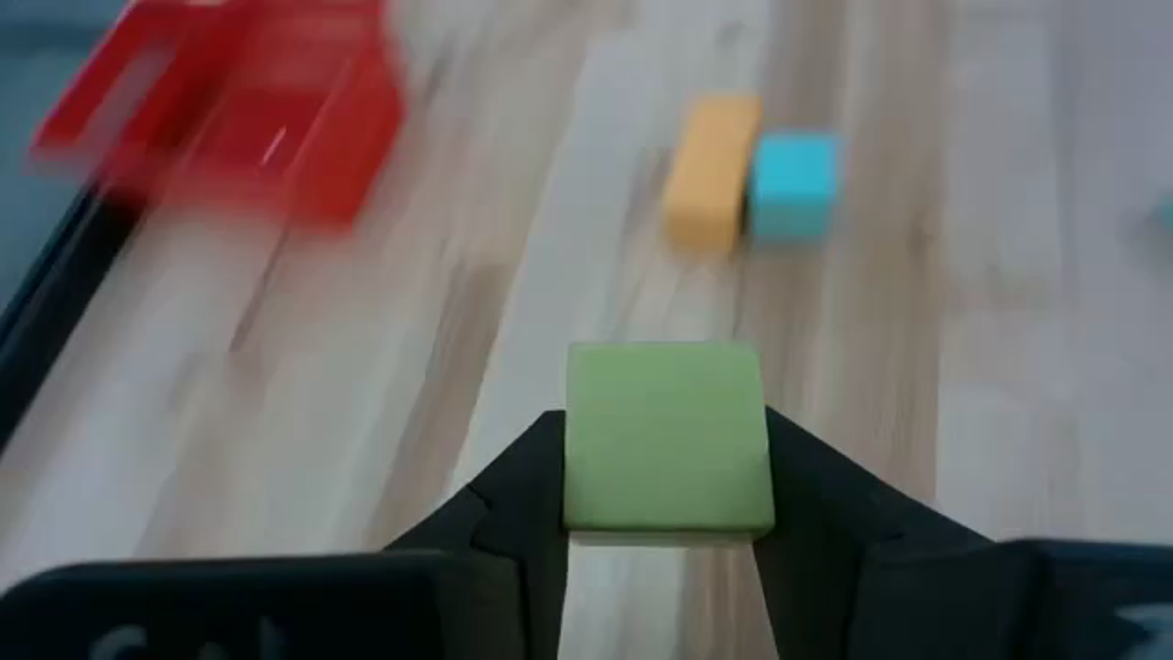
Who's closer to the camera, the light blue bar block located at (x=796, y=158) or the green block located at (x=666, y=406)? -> the green block
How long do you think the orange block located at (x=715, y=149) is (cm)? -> around 6.6 centimeters
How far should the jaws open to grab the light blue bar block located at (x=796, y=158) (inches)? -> around 1.3 inches
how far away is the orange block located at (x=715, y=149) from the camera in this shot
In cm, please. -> around 24.1 centimeters
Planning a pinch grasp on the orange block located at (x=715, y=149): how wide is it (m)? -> around 0.030 meters
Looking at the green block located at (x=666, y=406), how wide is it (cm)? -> around 3.1 centimeters
